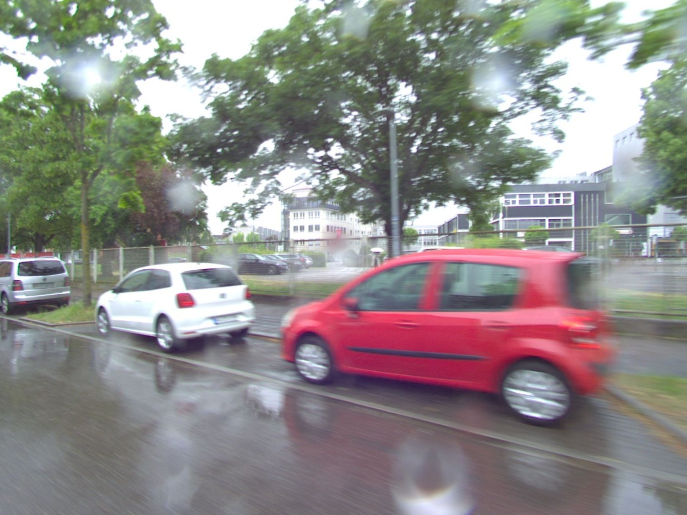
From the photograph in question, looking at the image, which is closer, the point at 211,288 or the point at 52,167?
the point at 211,288

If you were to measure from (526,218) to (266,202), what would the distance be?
6479cm

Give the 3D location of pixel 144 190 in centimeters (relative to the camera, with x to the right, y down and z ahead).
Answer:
(-541, -176, 1193)

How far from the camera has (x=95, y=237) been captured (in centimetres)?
2047

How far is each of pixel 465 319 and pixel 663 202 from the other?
1049 inches

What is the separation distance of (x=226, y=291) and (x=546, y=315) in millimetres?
5125

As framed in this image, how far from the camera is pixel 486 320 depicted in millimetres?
4425

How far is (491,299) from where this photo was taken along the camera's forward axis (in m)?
4.53

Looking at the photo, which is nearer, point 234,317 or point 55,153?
point 234,317

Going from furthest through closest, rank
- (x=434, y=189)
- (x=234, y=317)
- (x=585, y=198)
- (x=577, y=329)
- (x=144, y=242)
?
1. (x=585, y=198)
2. (x=144, y=242)
3. (x=434, y=189)
4. (x=234, y=317)
5. (x=577, y=329)

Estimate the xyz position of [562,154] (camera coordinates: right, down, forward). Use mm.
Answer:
(6474, -2985, 14125)

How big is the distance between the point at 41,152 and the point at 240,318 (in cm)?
2243

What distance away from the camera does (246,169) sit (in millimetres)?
14134

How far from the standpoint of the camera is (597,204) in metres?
71.6

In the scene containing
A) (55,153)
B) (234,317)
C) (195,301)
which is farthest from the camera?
(55,153)

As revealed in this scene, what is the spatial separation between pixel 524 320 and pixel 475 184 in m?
12.9

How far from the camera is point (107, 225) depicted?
20289 millimetres

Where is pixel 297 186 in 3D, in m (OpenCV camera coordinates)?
(-1.58, -2.32, 15.05)

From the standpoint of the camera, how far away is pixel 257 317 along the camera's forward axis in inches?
312

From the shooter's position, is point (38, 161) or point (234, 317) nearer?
point (234, 317)

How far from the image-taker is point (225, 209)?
14469 mm

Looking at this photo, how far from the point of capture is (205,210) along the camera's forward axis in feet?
76.9

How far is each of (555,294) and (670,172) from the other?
25122 mm
